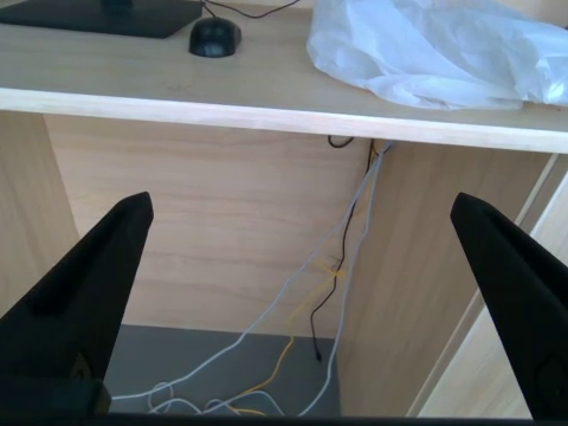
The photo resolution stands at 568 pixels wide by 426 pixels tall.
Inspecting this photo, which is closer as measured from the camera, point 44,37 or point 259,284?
point 44,37

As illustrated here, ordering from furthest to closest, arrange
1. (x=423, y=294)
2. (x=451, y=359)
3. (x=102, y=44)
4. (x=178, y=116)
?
(x=423, y=294)
(x=451, y=359)
(x=102, y=44)
(x=178, y=116)

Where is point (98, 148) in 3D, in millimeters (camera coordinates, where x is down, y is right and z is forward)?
(-145, -421, 855)

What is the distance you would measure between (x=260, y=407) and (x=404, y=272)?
0.643 meters

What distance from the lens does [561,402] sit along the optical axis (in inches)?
3.18

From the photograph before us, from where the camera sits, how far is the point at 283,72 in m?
0.386

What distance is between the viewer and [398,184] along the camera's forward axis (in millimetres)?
732

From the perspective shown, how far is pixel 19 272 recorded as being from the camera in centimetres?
78.0

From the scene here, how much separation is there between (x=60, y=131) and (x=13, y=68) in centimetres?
55.0

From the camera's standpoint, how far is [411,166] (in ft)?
2.219

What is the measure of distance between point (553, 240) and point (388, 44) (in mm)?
257

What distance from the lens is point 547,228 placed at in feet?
1.255

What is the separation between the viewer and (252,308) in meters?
1.154

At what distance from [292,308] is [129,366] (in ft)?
1.670

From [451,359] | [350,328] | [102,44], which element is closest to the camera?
[102,44]

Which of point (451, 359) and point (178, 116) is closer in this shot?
point (178, 116)

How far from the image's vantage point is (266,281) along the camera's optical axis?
108.3cm

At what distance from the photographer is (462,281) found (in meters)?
0.488

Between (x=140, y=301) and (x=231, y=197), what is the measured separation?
0.501 m

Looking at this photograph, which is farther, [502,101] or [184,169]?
[184,169]

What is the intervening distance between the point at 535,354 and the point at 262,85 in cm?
31.0

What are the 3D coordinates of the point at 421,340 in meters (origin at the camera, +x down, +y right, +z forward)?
(0.195, 0.209, 0.589)

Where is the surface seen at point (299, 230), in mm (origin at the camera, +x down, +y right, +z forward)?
(45, 36, 972)
